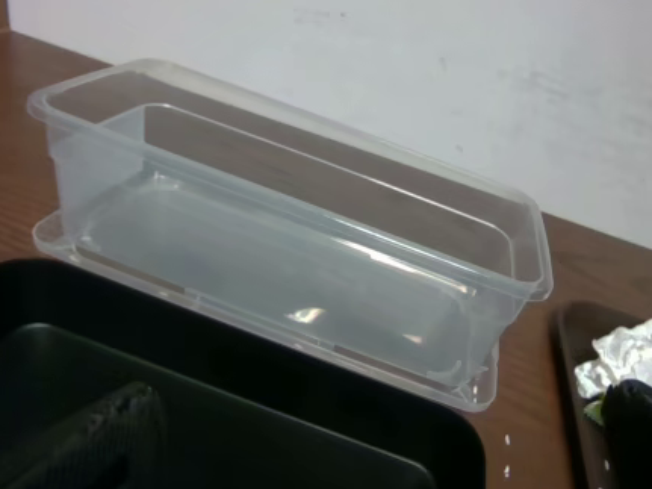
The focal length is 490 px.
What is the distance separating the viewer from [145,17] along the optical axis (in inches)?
23.46

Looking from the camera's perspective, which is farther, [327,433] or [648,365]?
[648,365]

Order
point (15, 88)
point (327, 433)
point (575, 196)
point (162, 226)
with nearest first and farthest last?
point (327, 433) < point (162, 226) < point (15, 88) < point (575, 196)

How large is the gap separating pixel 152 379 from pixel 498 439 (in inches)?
8.25

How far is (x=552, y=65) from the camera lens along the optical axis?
0.508m

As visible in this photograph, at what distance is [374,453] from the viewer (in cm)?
27.3

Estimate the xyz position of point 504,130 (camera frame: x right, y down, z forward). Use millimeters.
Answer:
(210, -134, 556)

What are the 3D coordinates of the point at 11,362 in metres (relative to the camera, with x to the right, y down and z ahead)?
(-0.163, 0.061, 0.275)

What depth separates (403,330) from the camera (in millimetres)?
320

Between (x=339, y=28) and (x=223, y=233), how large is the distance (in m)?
0.332

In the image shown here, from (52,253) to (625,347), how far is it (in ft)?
1.361

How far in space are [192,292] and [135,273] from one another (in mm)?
44

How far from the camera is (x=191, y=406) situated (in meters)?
0.276

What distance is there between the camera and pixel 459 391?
0.321 meters

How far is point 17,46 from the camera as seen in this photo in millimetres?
620

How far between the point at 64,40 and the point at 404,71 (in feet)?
1.393

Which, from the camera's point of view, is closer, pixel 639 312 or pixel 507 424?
pixel 507 424

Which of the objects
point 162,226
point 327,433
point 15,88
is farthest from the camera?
point 15,88

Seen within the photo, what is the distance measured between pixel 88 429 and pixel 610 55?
57.9 cm

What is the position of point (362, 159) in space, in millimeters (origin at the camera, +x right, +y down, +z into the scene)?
(30, -68, 394)

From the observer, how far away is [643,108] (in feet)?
1.658

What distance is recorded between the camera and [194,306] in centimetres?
33.8

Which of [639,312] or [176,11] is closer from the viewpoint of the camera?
[639,312]
